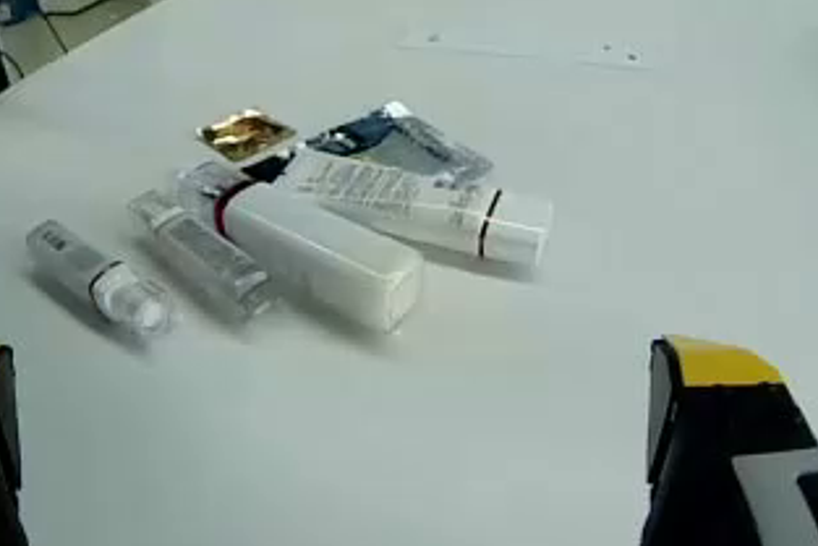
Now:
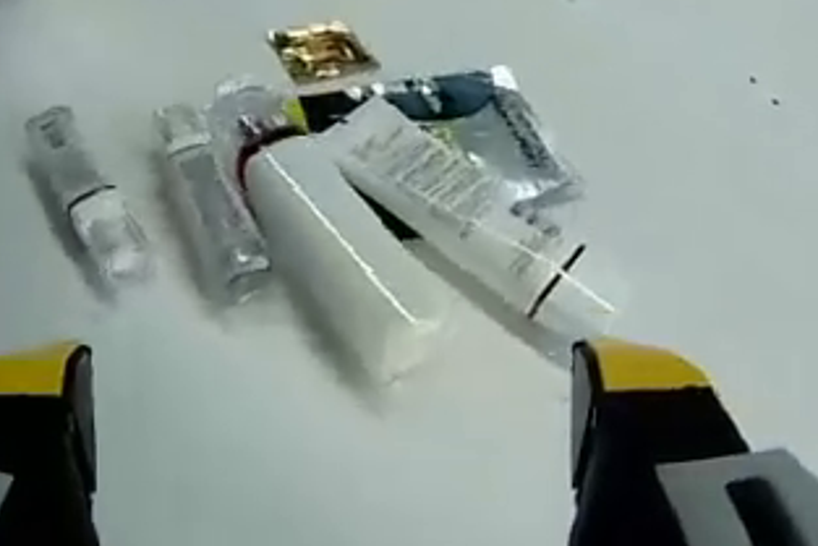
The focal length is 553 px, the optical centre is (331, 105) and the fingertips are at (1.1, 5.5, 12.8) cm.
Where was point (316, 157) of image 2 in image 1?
[273, 198]
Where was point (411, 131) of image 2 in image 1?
[339, 162]
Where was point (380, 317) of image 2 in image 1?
[369, 285]
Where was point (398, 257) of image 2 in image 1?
[365, 240]
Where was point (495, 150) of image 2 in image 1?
[408, 159]
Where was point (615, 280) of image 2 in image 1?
[539, 207]
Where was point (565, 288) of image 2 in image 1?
[499, 227]
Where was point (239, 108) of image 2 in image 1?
[199, 182]
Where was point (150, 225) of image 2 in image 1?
[160, 282]
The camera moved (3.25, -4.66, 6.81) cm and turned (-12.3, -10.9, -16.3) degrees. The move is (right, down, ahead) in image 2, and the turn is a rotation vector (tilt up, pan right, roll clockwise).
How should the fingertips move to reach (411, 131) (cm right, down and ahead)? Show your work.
In image 1: (339, 162)
Lens distortion: small
Corrected for the turn = (339, 162) rotated by (12.3, 10.9, 16.3) degrees = (445, 59)
Shift in y = 59 - 131 = -72 px
Pixels from centre = 59 - 105 = -46 px
Depth = (focal length * move down - pixels from centre * move ahead) / shift = (553 * (-4.66) - (-46) * 6.81) / (-72) = (-2576.98 - (-313.26)) / (-72) = -2263.72 / (-72) = 31.4 cm
Right of the camera = (x - centre x) * depth / focal length = (411 - 331) * 31.4 / 553 = 4.5 cm
Down from the camera = (y - centre y) * depth / focal length = (131 - 105) * 31.4 / 553 = 1.5 cm
Offset = (right, down, depth) - fingertips = (4.5, 1.5, 31.4) - (1.1, 5.5, 12.8) = (3.4, -4.0, 18.6) cm
Between the fingers? no
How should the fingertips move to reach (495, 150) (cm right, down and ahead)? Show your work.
In image 1: (408, 159)
Lens distortion: small
Corrected for the turn = (408, 159) rotated by (12.3, 10.9, 16.3) degrees = (516, 77)
Shift in y = 77 - 150 = -73 px
Pixels from centre = 77 - 105 = -28 px
Depth = (focal length * move down - pixels from centre * move ahead) / shift = (553 * (-4.66) - (-28) * 6.81) / (-73) = (-2576.98 - (-190.68)) / (-73) = -2386.3 / (-73) = 32.7 cm
Right of the camera: about 10.0 cm
Down from the camera: about 2.7 cm
Offset = (right, down, depth) - fingertips = (10.0, 2.7, 32.7) - (1.1, 5.5, 12.8) = (8.9, -2.8, 19.9) cm
Between the fingers? no
